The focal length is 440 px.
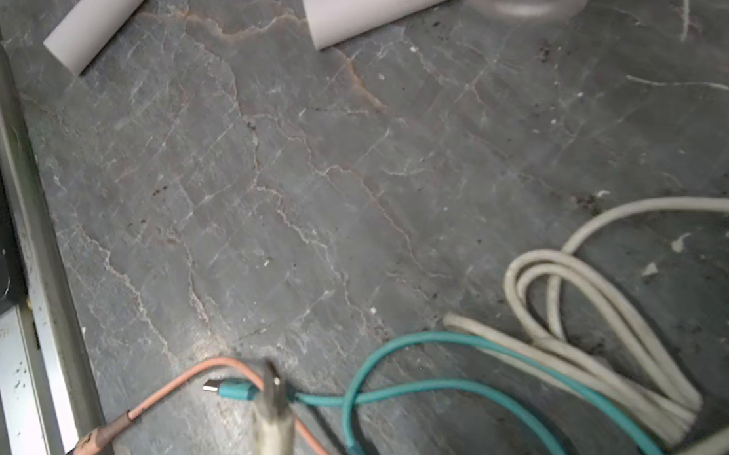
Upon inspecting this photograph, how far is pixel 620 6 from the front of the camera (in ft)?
0.702

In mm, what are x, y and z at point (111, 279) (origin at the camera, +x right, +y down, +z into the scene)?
(-130, 25, 204)

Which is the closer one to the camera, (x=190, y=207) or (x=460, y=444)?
(x=460, y=444)

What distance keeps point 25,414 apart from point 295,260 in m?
0.155

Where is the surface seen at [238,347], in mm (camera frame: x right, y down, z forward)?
(-57, 50, 187)

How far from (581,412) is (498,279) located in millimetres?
50

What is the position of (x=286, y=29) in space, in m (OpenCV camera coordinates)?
(-0.043, -0.098, 0.234)

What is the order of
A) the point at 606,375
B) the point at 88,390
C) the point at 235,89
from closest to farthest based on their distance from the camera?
the point at 606,375, the point at 88,390, the point at 235,89

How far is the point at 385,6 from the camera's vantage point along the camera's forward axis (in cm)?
20.8

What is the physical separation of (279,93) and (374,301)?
110 mm

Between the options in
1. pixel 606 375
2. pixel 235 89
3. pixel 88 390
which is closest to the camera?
pixel 606 375

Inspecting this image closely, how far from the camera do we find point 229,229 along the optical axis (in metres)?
0.204

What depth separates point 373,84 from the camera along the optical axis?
0.218 metres

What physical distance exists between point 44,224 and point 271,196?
5.48 inches

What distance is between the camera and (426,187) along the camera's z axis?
0.200m

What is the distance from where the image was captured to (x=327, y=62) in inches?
8.84

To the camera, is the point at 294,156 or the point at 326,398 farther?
the point at 294,156

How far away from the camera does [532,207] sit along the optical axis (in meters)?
0.192

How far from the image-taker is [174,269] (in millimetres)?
201

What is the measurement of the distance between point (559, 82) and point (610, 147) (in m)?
0.033

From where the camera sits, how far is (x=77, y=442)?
0.177 metres

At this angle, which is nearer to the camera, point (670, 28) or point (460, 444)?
point (460, 444)

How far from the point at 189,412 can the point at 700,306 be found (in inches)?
7.69
